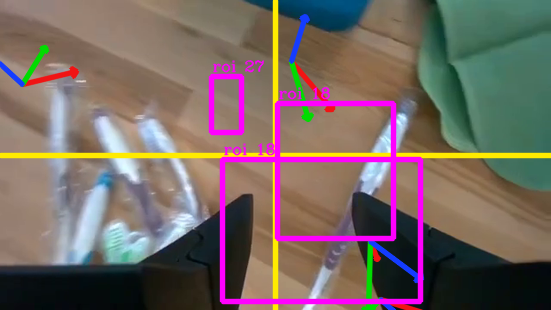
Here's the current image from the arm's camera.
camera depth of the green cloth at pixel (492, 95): 15.4 cm.
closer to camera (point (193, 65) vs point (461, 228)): Point (461, 228).
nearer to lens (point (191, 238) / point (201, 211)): Point (191, 238).
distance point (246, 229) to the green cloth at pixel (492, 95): 15.5 cm.
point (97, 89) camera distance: 21.9 cm.
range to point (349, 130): 17.7 cm.
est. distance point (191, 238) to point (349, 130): 13.2 cm.
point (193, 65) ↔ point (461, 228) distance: 20.5 cm.
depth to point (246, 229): 8.9 cm.
